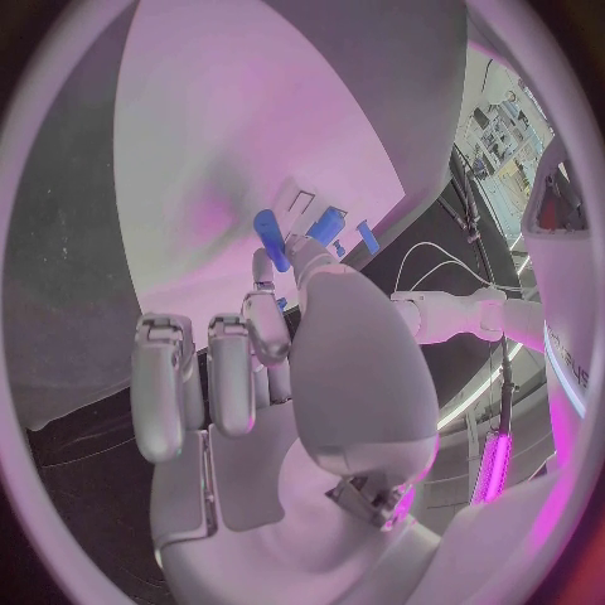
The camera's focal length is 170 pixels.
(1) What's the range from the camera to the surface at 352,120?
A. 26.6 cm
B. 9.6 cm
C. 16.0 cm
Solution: B
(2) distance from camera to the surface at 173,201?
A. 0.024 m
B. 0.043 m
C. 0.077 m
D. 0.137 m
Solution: C
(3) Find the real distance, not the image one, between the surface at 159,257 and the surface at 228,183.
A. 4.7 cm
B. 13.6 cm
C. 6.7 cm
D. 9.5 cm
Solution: C
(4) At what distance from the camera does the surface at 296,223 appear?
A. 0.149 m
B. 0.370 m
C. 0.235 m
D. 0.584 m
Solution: A
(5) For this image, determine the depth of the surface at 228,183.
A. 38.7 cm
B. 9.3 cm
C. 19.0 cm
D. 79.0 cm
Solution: B
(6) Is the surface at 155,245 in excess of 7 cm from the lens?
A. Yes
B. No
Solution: A
